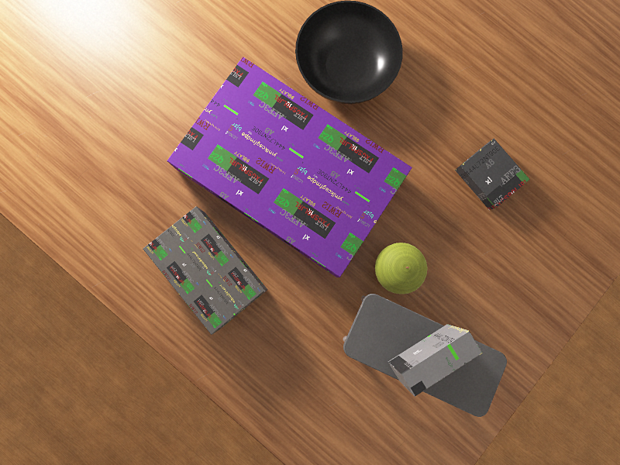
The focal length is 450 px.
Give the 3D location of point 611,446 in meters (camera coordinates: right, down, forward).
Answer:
(0.964, 0.682, 1.437)

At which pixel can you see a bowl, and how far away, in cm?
(349,52), 72.5 cm

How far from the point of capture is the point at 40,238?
0.69m

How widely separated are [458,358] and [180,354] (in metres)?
0.40

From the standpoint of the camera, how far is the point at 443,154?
71.5cm

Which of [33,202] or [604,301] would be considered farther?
[604,301]

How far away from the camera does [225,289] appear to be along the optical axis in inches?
24.57

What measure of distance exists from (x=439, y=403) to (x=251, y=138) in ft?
1.58

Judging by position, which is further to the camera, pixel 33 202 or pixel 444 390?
pixel 33 202

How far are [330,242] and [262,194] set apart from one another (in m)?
0.12

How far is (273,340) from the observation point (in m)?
0.68

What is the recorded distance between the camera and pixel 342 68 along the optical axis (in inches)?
28.43

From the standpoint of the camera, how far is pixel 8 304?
1.44 metres

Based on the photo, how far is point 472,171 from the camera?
27.00 inches

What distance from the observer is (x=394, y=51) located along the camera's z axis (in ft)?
2.28

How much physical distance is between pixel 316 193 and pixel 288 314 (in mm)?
188

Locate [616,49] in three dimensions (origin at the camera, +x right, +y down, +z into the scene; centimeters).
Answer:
(50.5, -30.2, 74.1)

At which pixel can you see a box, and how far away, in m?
[290, 167], 0.652 m

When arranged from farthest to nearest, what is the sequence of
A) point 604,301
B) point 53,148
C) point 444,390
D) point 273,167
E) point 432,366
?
1. point 604,301
2. point 53,148
3. point 273,167
4. point 444,390
5. point 432,366
